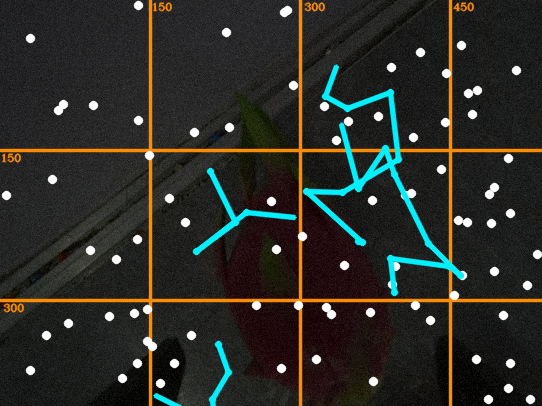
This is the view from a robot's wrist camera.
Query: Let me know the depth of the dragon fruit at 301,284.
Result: 0.115 meters or so.
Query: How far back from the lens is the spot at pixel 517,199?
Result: The depth is 0.199 meters.
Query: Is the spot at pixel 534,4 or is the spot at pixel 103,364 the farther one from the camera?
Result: The spot at pixel 534,4, it's more distant.
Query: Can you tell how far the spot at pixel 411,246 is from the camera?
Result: It's roughly 0.197 meters from the lens.
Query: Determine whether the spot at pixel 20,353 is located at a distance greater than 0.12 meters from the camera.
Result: yes
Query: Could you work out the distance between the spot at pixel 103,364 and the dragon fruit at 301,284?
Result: Just about 0.172 meters.
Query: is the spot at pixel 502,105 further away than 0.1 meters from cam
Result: yes
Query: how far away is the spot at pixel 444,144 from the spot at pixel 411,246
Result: About 0.093 meters apart.
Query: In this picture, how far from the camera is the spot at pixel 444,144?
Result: Roughly 0.212 meters.
